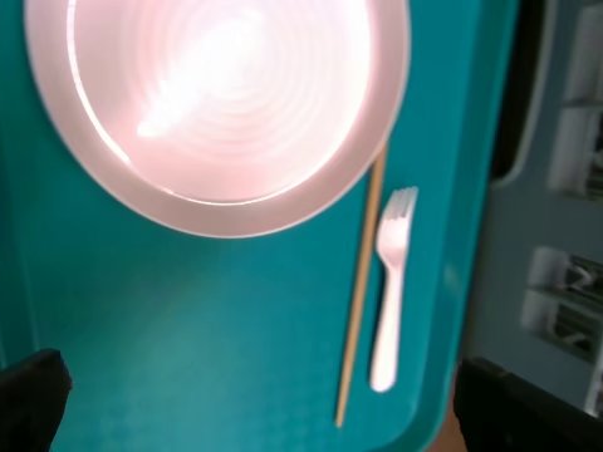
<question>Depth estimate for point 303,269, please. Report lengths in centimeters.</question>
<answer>26 cm</answer>
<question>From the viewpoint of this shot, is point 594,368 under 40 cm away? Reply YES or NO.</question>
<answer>YES</answer>
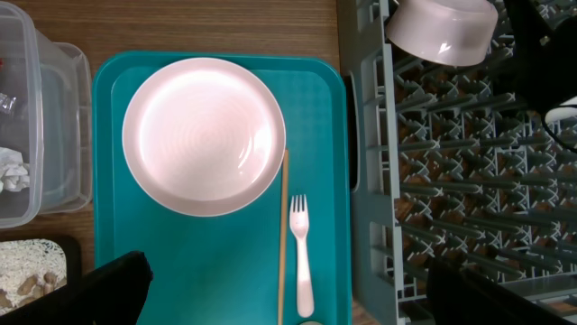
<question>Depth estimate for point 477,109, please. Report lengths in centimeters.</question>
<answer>40 cm</answer>
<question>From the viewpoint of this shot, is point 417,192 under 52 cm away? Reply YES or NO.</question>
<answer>YES</answer>
